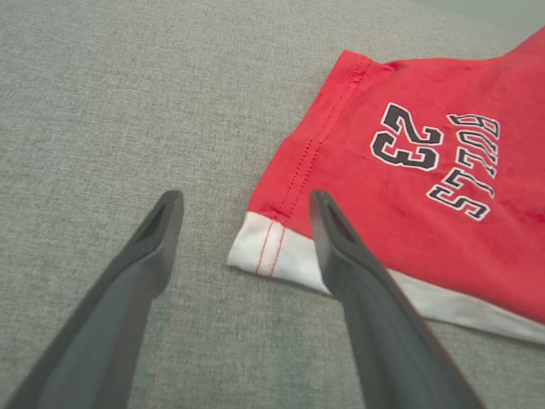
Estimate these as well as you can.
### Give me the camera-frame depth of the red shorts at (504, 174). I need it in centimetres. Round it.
Approximately 17 cm.

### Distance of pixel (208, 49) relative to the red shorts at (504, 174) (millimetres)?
Approximately 180 mm.

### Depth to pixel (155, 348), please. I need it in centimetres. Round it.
Approximately 11 cm.

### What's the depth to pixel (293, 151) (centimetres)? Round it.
Approximately 15 cm.

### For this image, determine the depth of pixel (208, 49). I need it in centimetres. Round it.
Approximately 20 cm.

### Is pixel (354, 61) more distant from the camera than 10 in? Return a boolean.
False

